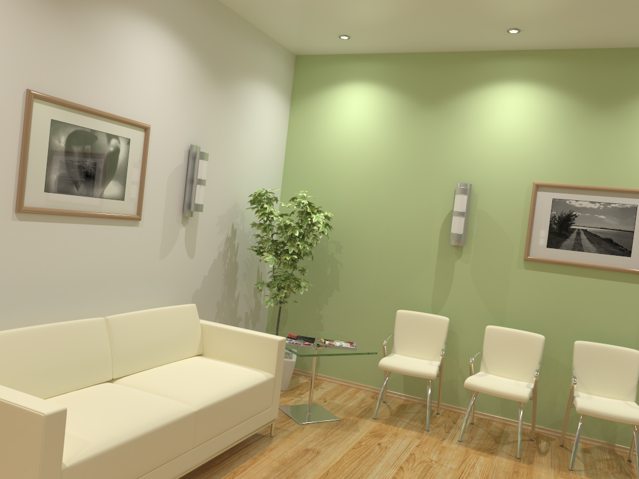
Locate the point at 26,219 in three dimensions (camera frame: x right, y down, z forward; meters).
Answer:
(-1.70, -0.11, 3.20)

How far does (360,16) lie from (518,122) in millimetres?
1688

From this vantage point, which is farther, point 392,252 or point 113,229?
point 392,252

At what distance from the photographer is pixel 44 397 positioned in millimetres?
2946

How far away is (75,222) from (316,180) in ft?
9.06

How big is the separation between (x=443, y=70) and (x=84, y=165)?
3.37 m

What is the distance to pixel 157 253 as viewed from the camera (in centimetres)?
426

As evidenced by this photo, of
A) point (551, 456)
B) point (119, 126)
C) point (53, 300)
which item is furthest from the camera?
point (551, 456)

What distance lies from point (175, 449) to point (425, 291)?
9.77 feet

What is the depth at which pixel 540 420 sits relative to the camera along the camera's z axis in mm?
4853

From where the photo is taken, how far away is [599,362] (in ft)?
14.8

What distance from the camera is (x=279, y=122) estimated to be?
574 cm

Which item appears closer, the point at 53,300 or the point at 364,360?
the point at 53,300

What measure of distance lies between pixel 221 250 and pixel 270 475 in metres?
2.18

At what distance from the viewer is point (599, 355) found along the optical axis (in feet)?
14.8

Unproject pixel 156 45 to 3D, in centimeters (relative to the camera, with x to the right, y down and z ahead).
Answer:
(-118, -140, 399)

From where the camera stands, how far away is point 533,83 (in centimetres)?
492

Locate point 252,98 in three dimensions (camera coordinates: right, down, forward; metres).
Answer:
(-0.63, -1.33, 5.23)

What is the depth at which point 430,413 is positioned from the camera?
5.02m

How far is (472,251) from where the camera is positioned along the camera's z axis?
5.11m

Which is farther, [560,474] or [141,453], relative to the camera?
[560,474]

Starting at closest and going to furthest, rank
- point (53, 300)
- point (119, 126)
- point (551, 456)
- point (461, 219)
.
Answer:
point (53, 300)
point (119, 126)
point (551, 456)
point (461, 219)

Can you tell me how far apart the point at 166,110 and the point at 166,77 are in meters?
0.24
